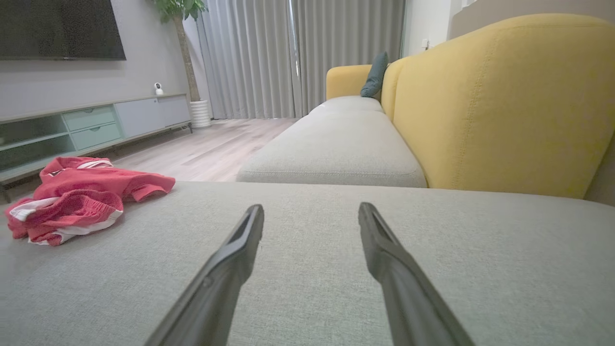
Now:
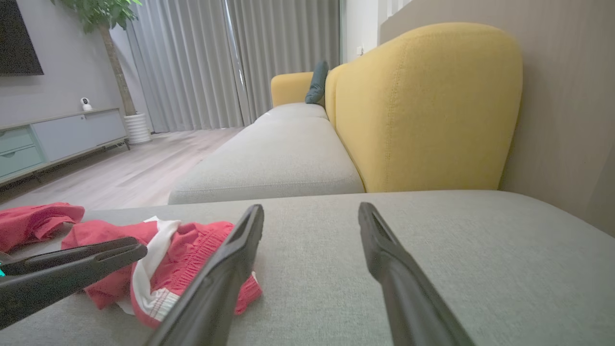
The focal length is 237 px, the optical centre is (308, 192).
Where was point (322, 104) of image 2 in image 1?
[377, 98]
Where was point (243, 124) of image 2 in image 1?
[294, 115]
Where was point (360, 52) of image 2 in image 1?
[426, 44]
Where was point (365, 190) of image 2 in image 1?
[428, 186]
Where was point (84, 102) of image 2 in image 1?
[157, 86]
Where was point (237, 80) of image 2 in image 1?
[293, 72]
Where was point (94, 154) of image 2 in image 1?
[162, 134]
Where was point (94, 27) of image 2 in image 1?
[170, 18]
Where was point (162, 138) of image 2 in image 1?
[220, 124]
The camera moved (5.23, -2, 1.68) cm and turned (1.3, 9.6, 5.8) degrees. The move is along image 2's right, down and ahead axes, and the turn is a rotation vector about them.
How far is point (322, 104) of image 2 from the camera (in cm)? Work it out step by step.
Match in image 1: (377, 98)
Lens distortion: small
With the camera's turn undone = (377, 98) rotated by (-1.3, -9.6, -5.8) degrees = (326, 103)
Shift in x = 326 - 322 = 4 px, too small to triangulate
Estimated depth ≈ 239.1 cm
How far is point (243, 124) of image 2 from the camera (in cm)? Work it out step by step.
Match in image 1: (294, 115)
Lens distortion: small
With the camera's turn undone = (294, 115) rotated by (-1.3, -9.6, -5.8) degrees = (246, 123)
Shift in x = 246 - 243 = 3 px, too small to triangulate
Estimated depth ≈ 378.0 cm
